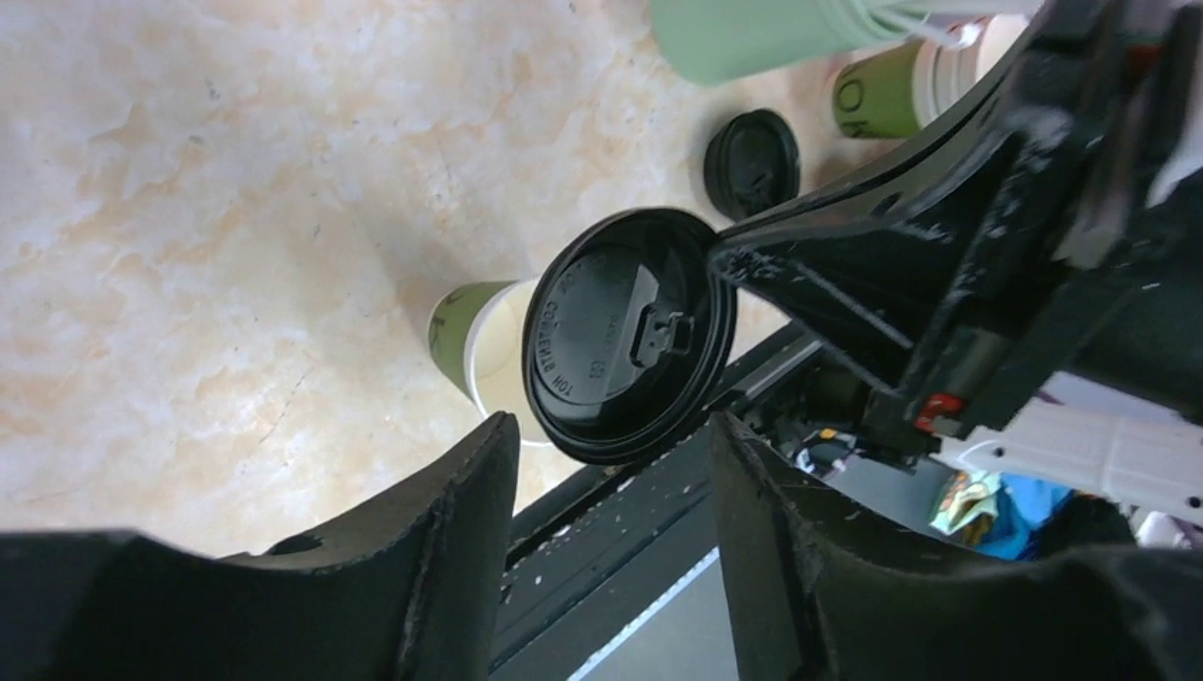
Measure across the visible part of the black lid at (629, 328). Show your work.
Real span ≈ 8.9 cm
Edge pixels: (629, 212), (629, 460)
Span in the image = 460 − 212 = 248 px
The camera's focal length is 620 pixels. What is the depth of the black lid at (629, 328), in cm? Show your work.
Depth = focal length × real span / span in the image = 620 × 8.9 / 248 = 22.2 cm
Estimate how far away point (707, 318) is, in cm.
23.1
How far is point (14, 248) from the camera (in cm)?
27.3
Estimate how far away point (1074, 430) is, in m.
0.402
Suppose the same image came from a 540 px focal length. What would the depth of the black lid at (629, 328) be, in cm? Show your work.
Depth = focal length × real span / span in the image = 540 × 8.9 / 248 = 19.4 cm
